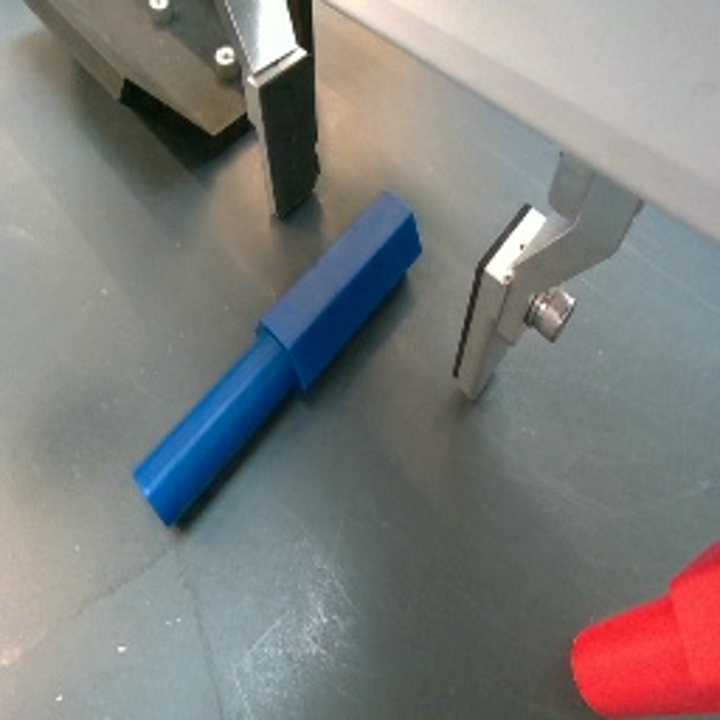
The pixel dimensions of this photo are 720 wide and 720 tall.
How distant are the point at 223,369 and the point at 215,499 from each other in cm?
3.2

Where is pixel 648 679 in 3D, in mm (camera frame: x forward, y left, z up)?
(81, -55, -45)

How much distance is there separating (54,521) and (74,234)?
0.275 feet

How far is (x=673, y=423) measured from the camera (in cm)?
13.4

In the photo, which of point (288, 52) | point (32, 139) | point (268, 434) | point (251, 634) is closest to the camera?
point (251, 634)

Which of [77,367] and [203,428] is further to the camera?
[77,367]

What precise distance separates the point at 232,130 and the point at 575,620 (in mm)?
176

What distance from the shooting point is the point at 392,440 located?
131mm

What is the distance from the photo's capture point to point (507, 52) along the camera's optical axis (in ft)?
0.213

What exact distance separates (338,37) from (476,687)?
8.49 inches

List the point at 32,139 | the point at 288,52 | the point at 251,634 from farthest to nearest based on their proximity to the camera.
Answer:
the point at 32,139, the point at 288,52, the point at 251,634

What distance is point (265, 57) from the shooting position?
0.491 ft

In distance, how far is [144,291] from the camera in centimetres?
15.3

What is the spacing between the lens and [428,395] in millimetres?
137

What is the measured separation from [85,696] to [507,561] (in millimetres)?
108

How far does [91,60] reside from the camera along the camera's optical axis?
0.146m

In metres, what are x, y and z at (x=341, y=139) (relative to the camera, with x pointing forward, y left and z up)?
(0.187, 0.004, 0.071)

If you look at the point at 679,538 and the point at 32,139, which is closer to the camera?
the point at 679,538

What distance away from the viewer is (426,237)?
16.4 centimetres

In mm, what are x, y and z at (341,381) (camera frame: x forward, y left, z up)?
(139, 3, -5)

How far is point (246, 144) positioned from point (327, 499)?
4.77 inches

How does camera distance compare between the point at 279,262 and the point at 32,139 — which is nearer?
the point at 279,262

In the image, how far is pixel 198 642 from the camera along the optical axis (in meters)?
0.108
